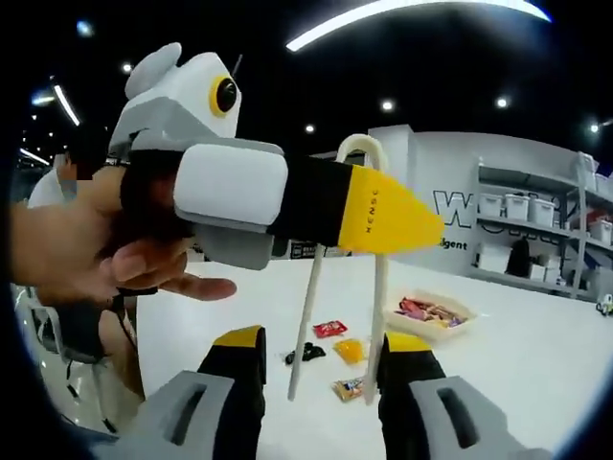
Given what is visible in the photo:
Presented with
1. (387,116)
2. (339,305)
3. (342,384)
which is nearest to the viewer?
(342,384)

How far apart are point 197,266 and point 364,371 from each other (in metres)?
0.506

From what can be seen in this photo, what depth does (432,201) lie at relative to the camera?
242.6 centimetres

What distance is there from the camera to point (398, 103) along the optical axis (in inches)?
88.11

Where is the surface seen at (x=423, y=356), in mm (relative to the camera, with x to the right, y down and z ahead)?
(48, 52, 71)

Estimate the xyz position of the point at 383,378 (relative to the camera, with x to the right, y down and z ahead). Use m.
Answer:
(0.027, 0.056, 0.065)

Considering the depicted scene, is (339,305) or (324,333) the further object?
(339,305)

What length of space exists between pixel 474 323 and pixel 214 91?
1.729ft

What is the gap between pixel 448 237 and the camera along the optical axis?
2.271 m

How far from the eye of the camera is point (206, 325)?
239 millimetres

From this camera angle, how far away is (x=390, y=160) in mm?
2600

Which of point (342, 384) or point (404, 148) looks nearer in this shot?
point (342, 384)

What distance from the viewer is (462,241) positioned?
214.1 centimetres

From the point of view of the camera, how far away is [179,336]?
0.192m

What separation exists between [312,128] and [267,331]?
3.424 m

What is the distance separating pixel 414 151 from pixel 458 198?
964 mm

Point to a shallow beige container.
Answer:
(431, 315)

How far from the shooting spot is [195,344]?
0.190 m
